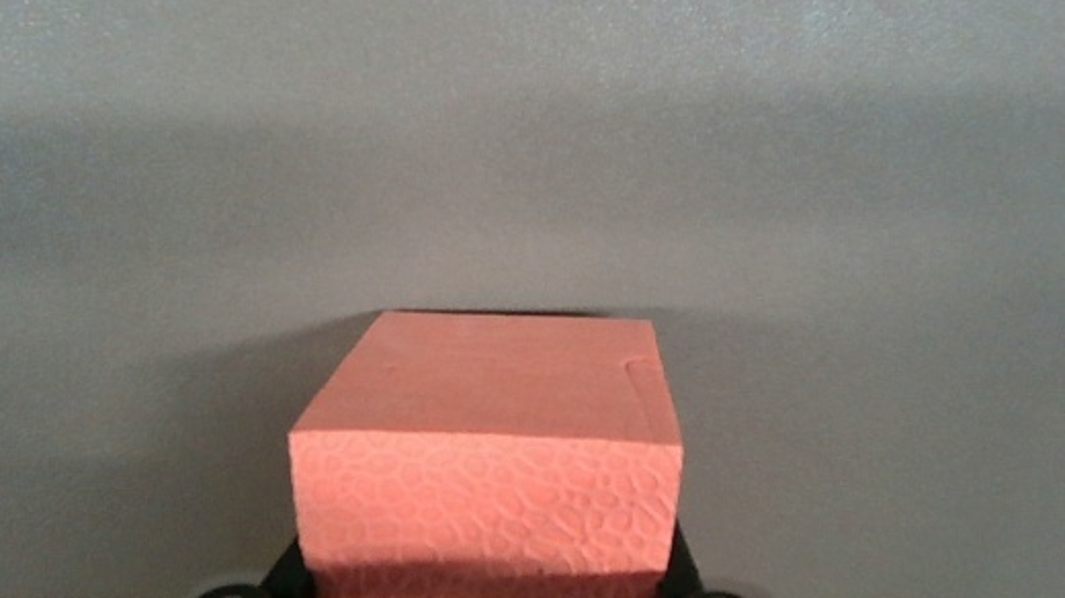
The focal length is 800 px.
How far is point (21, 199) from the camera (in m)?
0.16
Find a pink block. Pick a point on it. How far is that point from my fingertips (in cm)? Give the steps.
Where the fingertips would meet: pixel (497, 558), depth ≈ 16.4 cm
Pink block: pixel (488, 459), depth ≈ 11.7 cm
Ahead = object depth - fingertip depth = 11.7 - 16.4 = -4.7 cm
Right of the fingertips ≈ 0.2 cm
Down from the fingertips ≈ -3.3 cm
Straight-line distance = sqrt(ahead^2 + right^2 + down^2) = sqrt((-4.7)^2 + 0.2^2 + (-3.3)^2) = 5.7 cm
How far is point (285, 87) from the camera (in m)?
0.16
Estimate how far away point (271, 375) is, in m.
0.18
